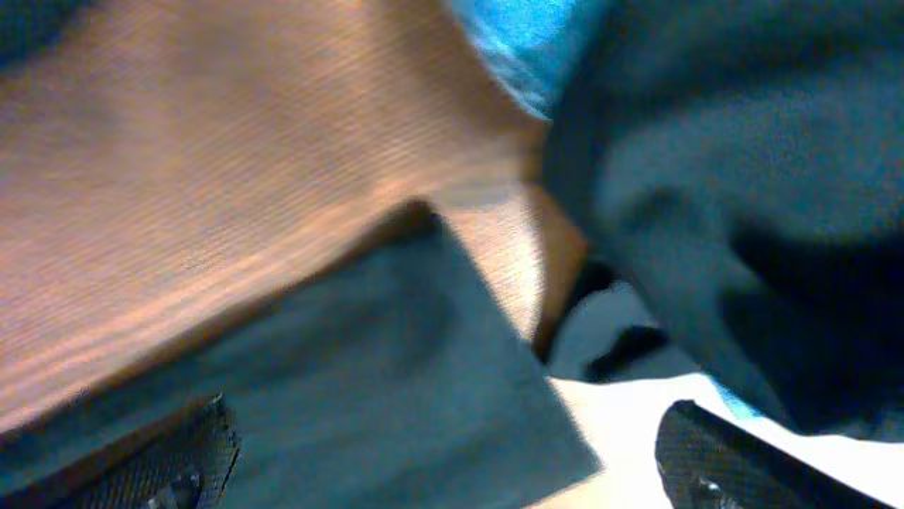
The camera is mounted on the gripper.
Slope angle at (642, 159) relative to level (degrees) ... 17
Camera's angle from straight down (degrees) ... 22
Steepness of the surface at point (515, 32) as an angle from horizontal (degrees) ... 37
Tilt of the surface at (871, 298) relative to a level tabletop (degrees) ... 45
